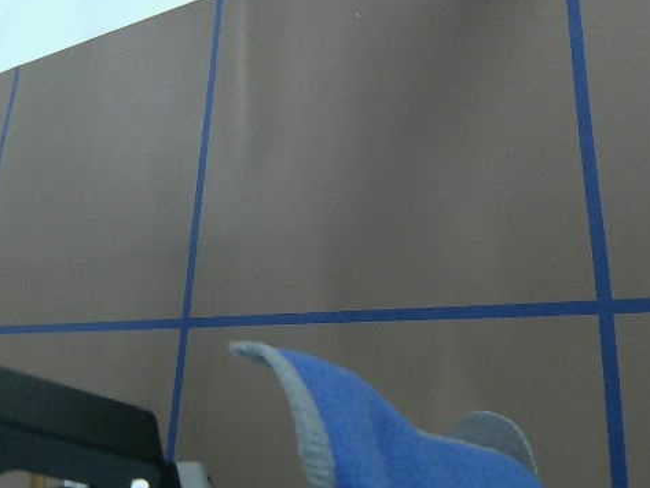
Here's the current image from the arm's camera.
> please estimate depth for pixel (x=224, y=129)
In centimetres, please. Digits only.
69.9
> please estimate depth for pixel (x=356, y=316)
In centimetres, please. Digits only.
55.8
> please estimate depth for pixel (x=318, y=402)
In centimetres, please. Digits only.
19.1
